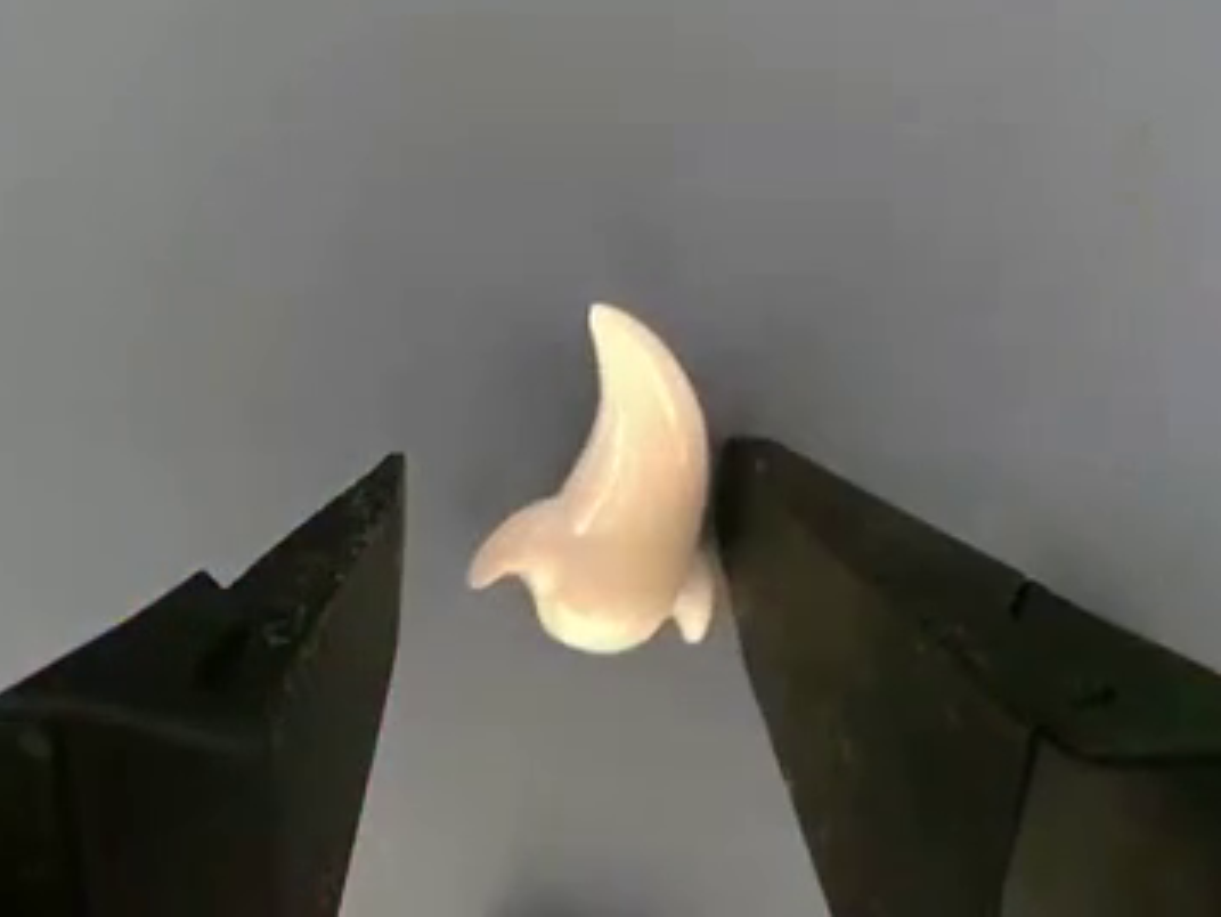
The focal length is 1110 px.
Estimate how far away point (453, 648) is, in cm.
11.2
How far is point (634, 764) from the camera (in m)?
0.113
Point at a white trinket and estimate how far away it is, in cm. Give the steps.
Pixel: (617, 501)
Edges: (567, 645), (690, 382)
Apparent size = √((690 - 567)² + (645 - 382)²) = 290 px
Physical size ≈ 2.7 cm
Distance from the camera = focal length × physical size / apparent size = 1110 × 2.7 / 290 = 10.3 cm
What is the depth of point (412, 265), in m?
0.105
